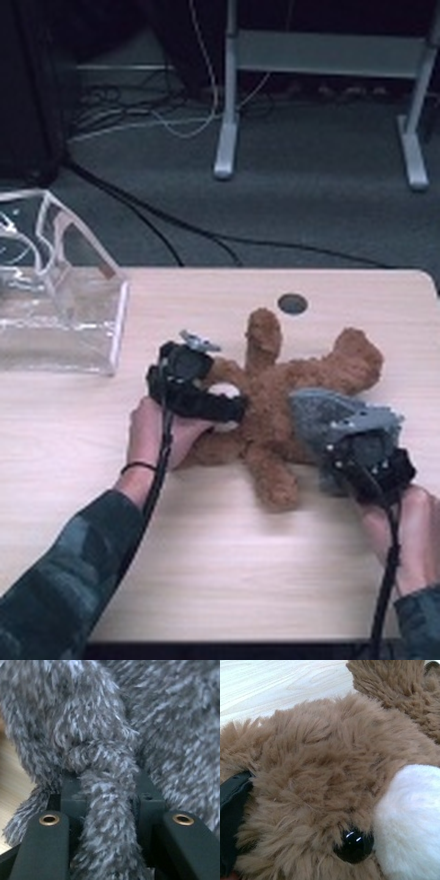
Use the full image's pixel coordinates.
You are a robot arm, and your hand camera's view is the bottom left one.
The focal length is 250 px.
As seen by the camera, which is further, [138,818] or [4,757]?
[4,757]

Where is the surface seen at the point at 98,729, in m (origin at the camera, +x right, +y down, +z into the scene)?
(-0.004, -0.015, 0.090)

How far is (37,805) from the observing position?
9.2 cm

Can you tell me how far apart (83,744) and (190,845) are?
48 mm

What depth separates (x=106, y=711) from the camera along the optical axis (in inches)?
3.57

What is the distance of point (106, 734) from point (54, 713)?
2.1 cm

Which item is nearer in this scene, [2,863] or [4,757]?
[2,863]

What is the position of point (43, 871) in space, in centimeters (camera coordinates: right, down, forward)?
(-1.4, 2.2, 5.1)

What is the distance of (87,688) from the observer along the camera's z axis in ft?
0.295

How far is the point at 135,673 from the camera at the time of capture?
10.9cm

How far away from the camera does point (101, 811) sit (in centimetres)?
7.5

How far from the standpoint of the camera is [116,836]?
7.1 cm

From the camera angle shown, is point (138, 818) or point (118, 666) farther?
point (118, 666)

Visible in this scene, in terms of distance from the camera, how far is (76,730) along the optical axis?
0.089m

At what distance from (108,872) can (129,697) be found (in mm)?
73

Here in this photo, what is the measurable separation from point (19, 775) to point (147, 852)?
10.5 cm

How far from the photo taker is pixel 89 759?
0.284ft
